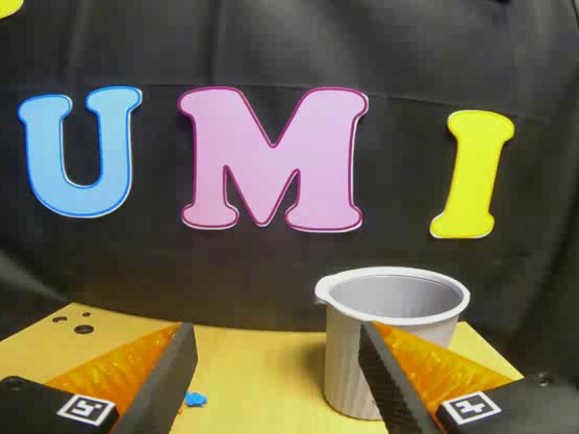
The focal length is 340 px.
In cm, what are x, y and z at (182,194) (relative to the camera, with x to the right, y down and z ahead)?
(-19.7, -4.5, 59.2)

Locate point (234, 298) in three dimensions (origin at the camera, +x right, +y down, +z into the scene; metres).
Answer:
(-0.110, 0.191, 0.661)

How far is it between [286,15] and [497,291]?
2.707 ft

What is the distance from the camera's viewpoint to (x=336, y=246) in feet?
2.07

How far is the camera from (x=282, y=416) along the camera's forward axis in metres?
0.45

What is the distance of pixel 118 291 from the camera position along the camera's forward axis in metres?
0.65

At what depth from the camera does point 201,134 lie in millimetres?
553

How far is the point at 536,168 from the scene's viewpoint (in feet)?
1.97

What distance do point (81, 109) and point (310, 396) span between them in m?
0.73

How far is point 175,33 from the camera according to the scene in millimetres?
500

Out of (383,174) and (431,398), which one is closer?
(431,398)

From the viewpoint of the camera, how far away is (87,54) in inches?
19.52

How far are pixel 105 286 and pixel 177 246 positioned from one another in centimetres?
22.2

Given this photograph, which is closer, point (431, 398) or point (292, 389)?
point (431, 398)

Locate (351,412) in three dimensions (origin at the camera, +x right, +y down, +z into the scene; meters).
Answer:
(0.099, 0.355, 0.438)

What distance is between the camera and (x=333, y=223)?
0.61m

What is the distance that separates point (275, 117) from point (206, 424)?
1.944ft

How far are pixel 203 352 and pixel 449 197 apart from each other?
1.990 feet

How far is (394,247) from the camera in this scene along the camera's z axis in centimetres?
63.2

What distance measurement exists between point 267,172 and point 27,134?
521 mm
